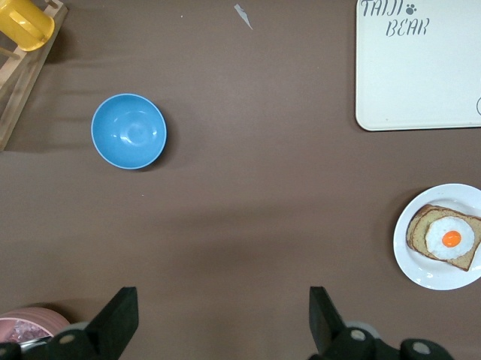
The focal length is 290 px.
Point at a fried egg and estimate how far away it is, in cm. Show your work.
Location: (449, 235)
Edges: (441, 218), (457, 256)
Span in the image = √((457 − 441)² + (256 − 218)²) = 41 px
True span ≈ 7.6 cm
Distance = focal length × true span ÷ span in the image = 290 × 7.6 ÷ 41 = 53.8 cm
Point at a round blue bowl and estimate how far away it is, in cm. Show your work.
Location: (129, 130)
Edges: (91, 131), (166, 131)
Span in the image = 166 − 91 = 75 px
True span ≈ 13.1 cm
Distance = focal length × true span ÷ span in the image = 290 × 13.1 ÷ 75 = 50.7 cm
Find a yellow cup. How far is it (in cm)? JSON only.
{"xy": [25, 24], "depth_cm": 45.4}
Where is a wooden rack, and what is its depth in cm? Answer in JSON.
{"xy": [20, 70], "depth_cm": 51.5}
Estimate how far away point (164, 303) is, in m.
0.62
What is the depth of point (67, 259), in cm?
60.1
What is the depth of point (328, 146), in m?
0.58
